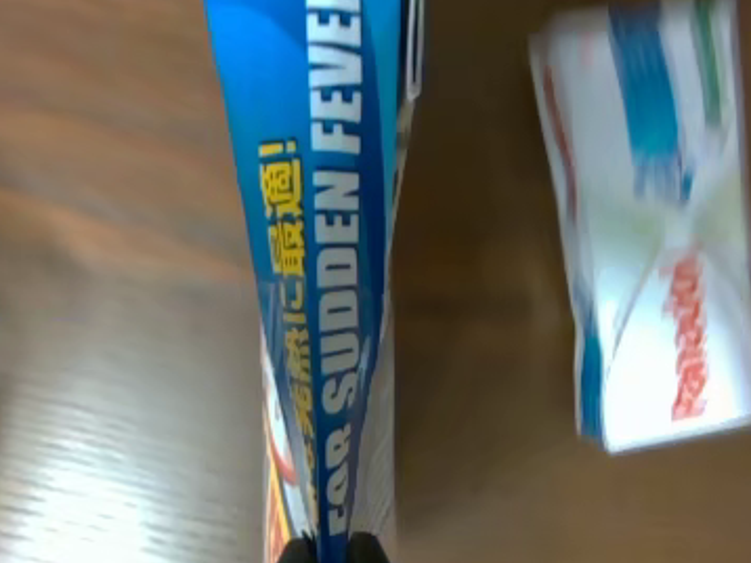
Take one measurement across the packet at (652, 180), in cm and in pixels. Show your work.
True size ≈ 12.2 cm
Endpoints: (630, 8), (685, 438)
Size in pixels = √((685 - 630)² + (438 - 8)²) = 434 px
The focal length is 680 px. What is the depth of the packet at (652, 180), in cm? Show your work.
Distance = focal length × true size / size in pixels = 680 × 12.2 / 434 = 19.1 cm
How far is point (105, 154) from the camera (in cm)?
21.5
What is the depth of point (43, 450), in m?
0.231
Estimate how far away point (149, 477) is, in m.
0.232
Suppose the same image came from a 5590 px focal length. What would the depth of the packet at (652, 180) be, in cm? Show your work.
Distance = focal length × true size / size in pixels = 5590 × 12.2 / 434 = 157.1 cm
